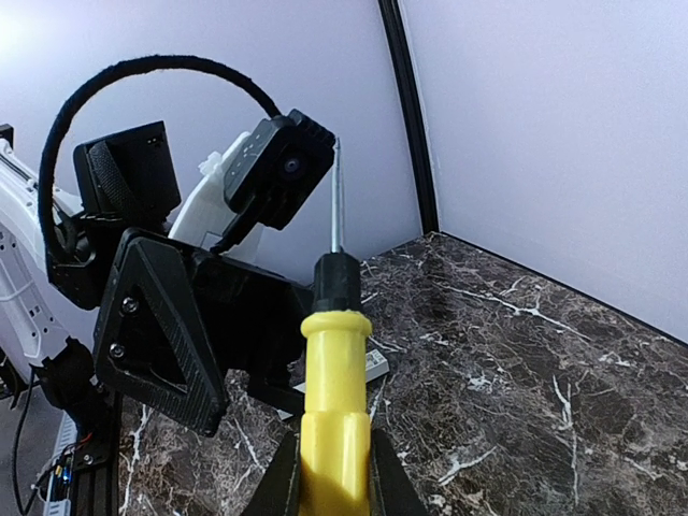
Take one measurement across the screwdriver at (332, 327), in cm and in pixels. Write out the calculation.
Physical span ≈ 1.8 cm
Edges: (301, 327), (371, 327)
Apparent span = 371 − 301 = 70 px
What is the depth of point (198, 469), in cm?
36.8
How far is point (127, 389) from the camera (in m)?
0.126
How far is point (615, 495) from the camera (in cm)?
21.9
